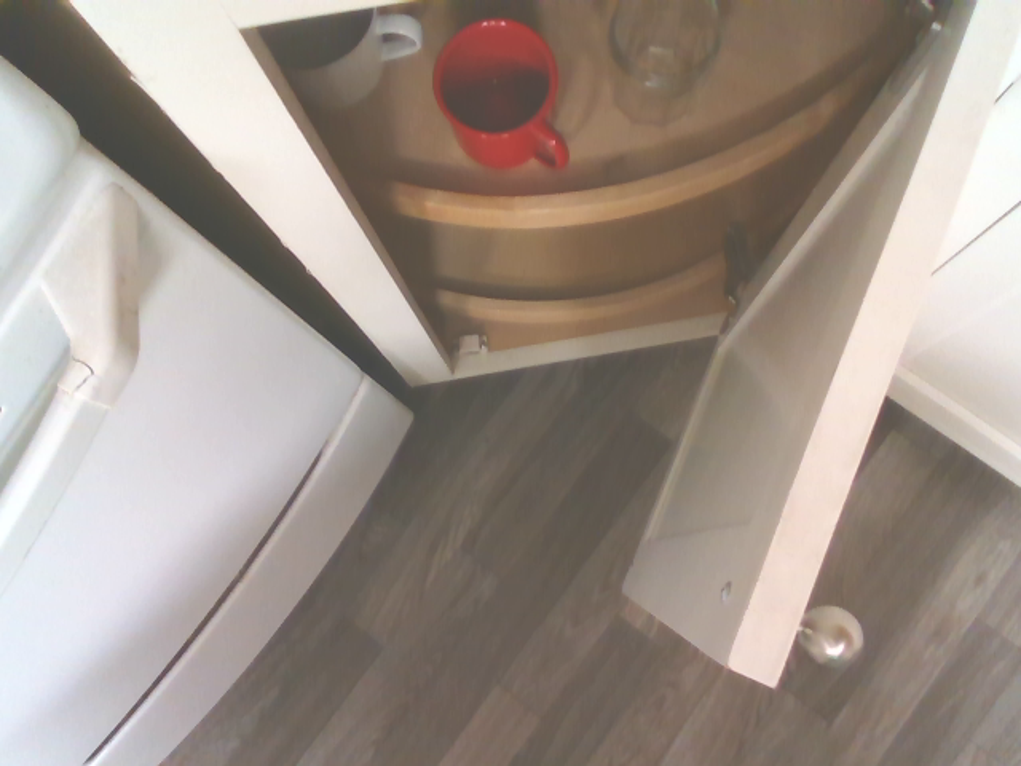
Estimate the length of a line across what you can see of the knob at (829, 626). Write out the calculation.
Physical size ~ 6.6 cm
Edges: (829, 605), (829, 666)
Size in the image = 666 - 605 = 61 px
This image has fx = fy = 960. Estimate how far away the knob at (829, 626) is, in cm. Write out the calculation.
Distance from the camera = focal length * physical size / size in the image = 960 * 6.6 / 61 = 103.9 cm
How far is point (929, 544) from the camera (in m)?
1.11
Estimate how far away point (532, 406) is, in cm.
116.1
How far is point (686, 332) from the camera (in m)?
1.10
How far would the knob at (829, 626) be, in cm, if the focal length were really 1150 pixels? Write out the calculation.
Distance from the camera = focal length * physical size / size in the image = 1150 * 6.6 / 61 = 124.4 cm
